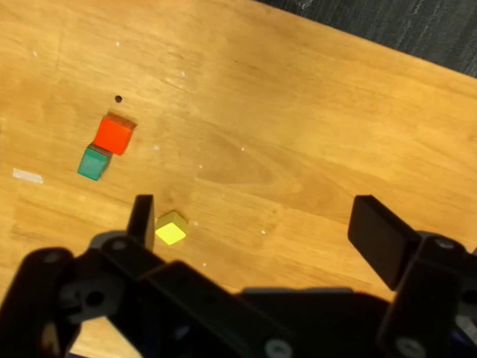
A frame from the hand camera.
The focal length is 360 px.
Could a parallel gripper set to 7 centimetres close around the yellow cube at 171,225? (Y/N) Y
